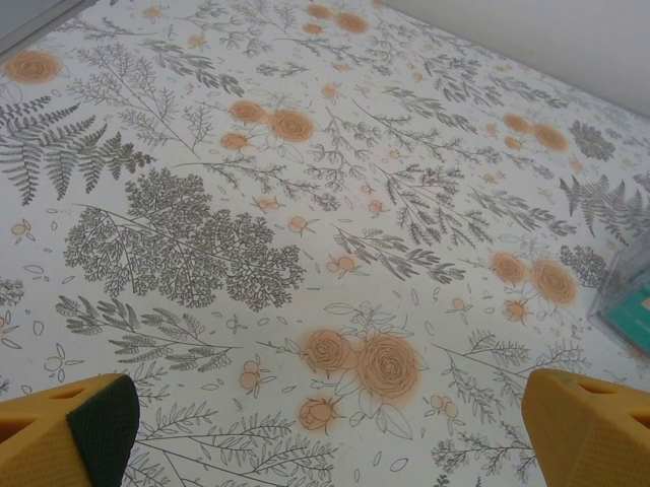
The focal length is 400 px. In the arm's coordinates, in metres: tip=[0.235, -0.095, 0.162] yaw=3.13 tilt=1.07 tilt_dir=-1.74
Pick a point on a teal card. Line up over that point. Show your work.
Teal card: at (630, 298)
Going straight down, the gripper lands at: (256, 464)
Offset right in the picture ~ 0.273 m
Offset up in the picture ~ 0.114 m
Picture right, in the arm's axes = (cos(yaw), sin(yaw)) = (cos(3.13), sin(3.13)) = (-1.000, 0.012)
Picture up, in the arm's axes = (-sin(yaw), cos(yaw)) = (-0.012, -1.000)
Move = offset right * picture right + offset up * picture up = 0.273 * (-1.000, 0.012) + 0.114 * (-0.012, -1.000) = (-0.274, -0.111) m
Goal = tip + move = (0.235, -0.095) + (-0.274, -0.111) = (-0.039, -0.206) m
Distance to move = sqrt((-0.274)**2 + (-0.111)**2) = 0.296 m
Already lined up (within 0.02 m)? 0.296 >= 0.02, so no
